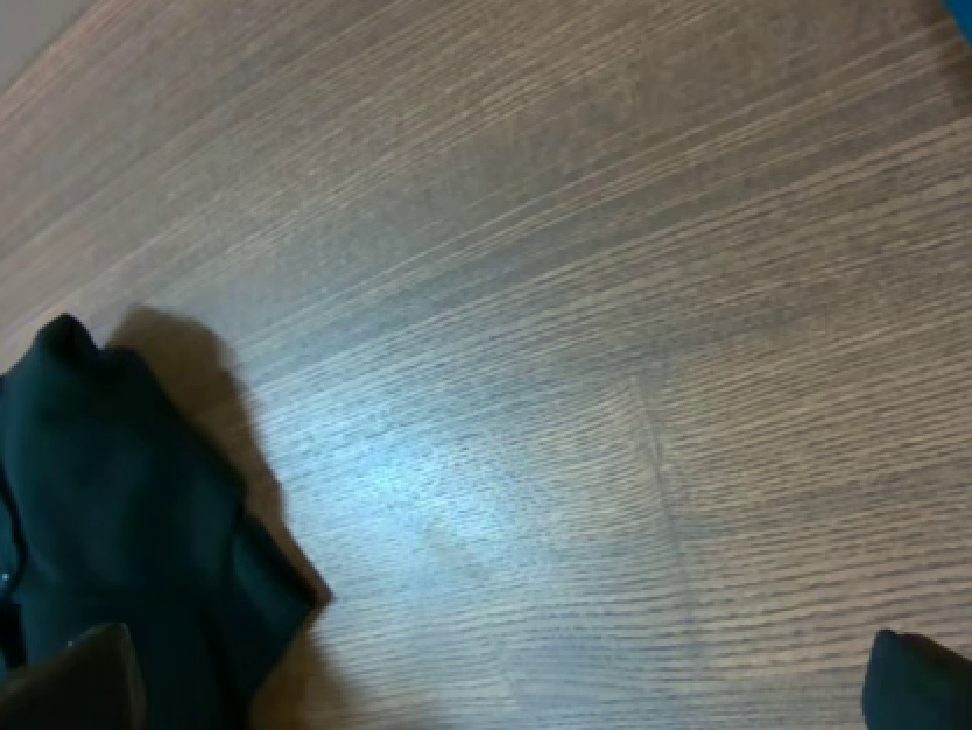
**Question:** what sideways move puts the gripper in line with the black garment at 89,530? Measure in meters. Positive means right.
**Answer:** -0.189

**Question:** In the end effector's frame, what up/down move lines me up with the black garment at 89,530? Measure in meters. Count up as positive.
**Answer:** -0.122

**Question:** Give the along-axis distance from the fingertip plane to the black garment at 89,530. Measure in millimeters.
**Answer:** 200

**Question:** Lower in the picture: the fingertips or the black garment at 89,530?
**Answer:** the fingertips

